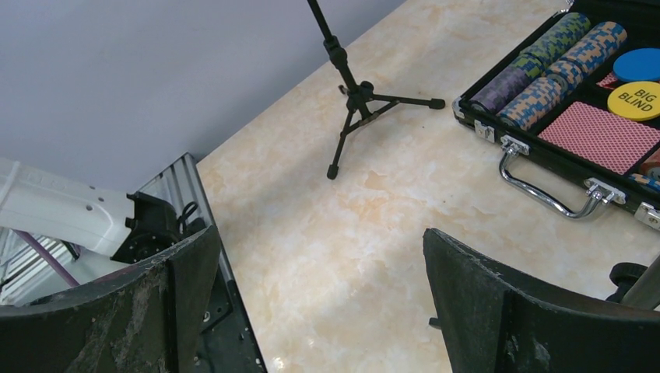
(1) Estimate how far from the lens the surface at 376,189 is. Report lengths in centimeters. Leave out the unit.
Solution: 46.2
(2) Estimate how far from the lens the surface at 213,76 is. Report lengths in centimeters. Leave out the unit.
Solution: 65.8
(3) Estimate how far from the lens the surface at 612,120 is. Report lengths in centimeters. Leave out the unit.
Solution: 35.0
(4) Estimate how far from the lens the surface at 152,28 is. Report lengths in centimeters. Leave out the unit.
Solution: 56.5
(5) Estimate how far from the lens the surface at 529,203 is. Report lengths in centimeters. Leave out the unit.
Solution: 36.3
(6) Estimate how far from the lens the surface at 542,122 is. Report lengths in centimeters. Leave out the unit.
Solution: 38.1
